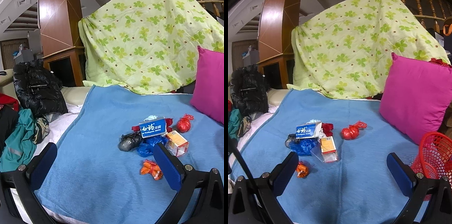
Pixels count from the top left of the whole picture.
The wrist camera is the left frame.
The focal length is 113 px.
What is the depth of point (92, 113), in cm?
66.7
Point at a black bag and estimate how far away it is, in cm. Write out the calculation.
Location: (129, 142)
Opposite edges: (117, 145), (143, 138)
Span in pixels = sqrt((143 - 117)^2 + (145 - 138)^2) = 27 px
Physical span ≈ 9.2 cm
Depth = focal length * physical span / span in pixels = 113 * 9.2 / 27 = 38.5 cm
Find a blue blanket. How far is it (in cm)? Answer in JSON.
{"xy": [104, 132], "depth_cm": 49.7}
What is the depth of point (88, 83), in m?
0.927
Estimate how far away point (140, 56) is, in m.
0.924
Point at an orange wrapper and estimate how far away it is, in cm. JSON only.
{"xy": [151, 170], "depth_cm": 27.6}
